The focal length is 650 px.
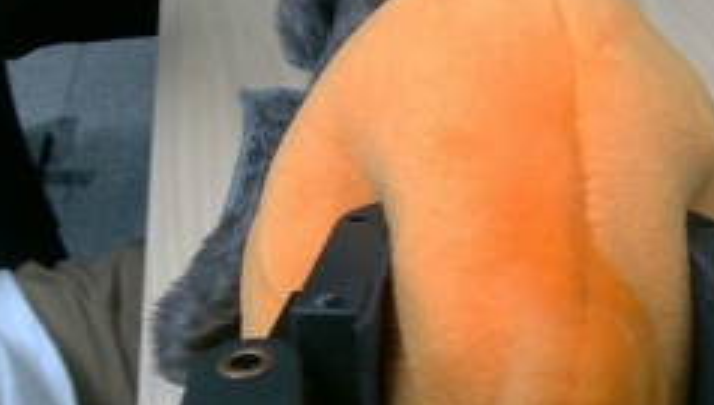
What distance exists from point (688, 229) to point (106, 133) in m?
1.526

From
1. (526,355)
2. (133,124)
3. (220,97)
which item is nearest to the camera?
(526,355)

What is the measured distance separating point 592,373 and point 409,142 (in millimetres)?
37

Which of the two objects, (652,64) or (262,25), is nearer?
(652,64)

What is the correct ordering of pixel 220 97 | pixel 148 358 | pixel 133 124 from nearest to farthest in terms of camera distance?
pixel 148 358 → pixel 220 97 → pixel 133 124

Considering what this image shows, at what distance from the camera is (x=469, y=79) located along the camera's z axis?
0.086 meters

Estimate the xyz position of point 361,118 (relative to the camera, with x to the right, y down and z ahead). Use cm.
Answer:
(0.1, -1.2, 9.6)

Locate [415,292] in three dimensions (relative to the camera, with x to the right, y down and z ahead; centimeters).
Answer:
(0.7, 1.1, 7.8)

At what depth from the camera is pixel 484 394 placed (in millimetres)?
72

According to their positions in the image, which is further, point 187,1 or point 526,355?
point 187,1

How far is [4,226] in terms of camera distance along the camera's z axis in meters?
0.532

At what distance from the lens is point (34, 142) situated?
1.492m

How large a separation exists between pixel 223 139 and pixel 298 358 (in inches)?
10.17

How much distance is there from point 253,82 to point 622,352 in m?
0.295

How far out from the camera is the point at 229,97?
1.110ft

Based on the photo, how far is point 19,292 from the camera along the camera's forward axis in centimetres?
36.7

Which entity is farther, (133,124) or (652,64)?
(133,124)

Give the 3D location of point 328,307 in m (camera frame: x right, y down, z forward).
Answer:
(-0.003, 0.011, 0.072)

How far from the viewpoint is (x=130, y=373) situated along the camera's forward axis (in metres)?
0.348

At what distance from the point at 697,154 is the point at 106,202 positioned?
136.1 centimetres

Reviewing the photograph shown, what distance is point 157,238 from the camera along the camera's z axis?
11.05 inches

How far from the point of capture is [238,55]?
36.4 centimetres
